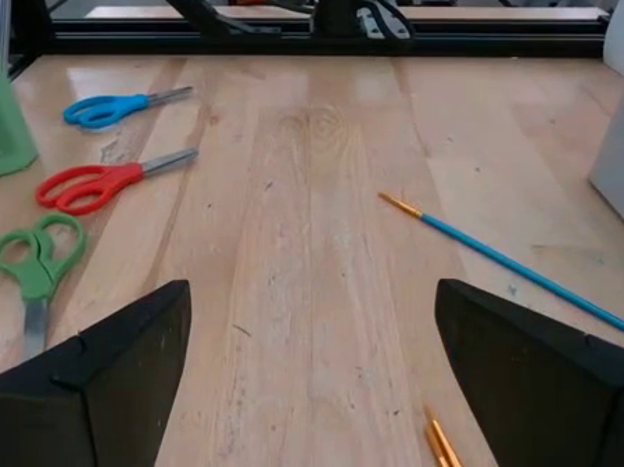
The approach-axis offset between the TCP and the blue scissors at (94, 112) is 0.330 m.
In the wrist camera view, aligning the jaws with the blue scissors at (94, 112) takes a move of 0.173 m to the left and 0.006 m up.
